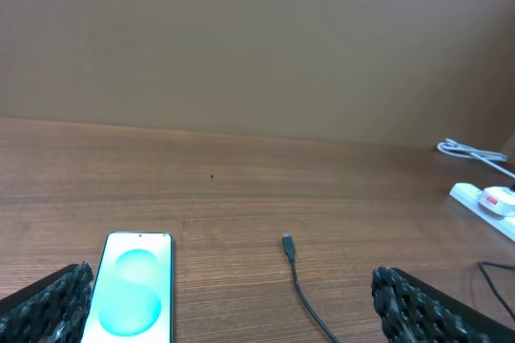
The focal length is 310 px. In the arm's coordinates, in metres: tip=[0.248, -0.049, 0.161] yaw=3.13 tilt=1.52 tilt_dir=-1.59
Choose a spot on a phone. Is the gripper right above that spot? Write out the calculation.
Phone: pixel (130, 318)
Where the gripper would land: below the image
Gap right in the image: about -0.058 m
Gap up in the image: about 0.096 m
Image right, in the arm's axes = (cos(yaw), sin(yaw)) = (cos(3.13), sin(3.13)) = (-1.000, 0.012)
Image up, in the arm's axes = (-sin(yaw), cos(yaw)) = (-0.012, -1.000)
Move = gap right * image right + gap up * image up = -0.058 * (-1.000, 0.012) + 0.096 * (-0.012, -1.000) = (0.057, -0.097) m
New position = tip + move = (0.248, -0.049) + (0.057, -0.097) = (0.305, -0.146) m
Distance to move = sqrt(0.057^2 + (-0.097)^2) = 0.113 m
Lined up (within 0.02 m)? 0.113 >= 0.02, so no
